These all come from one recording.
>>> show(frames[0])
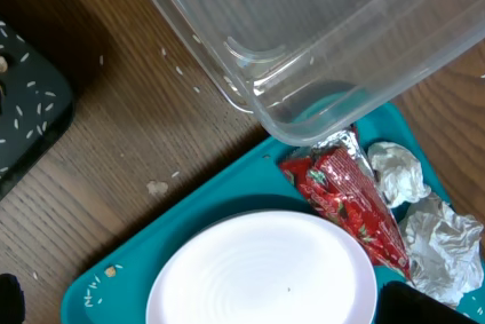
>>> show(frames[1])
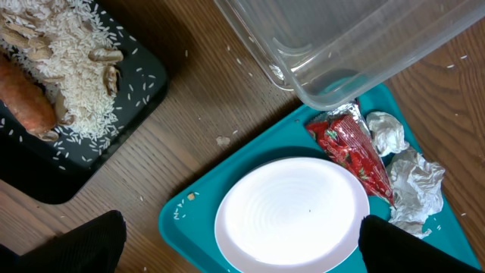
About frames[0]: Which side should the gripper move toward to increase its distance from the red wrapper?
left

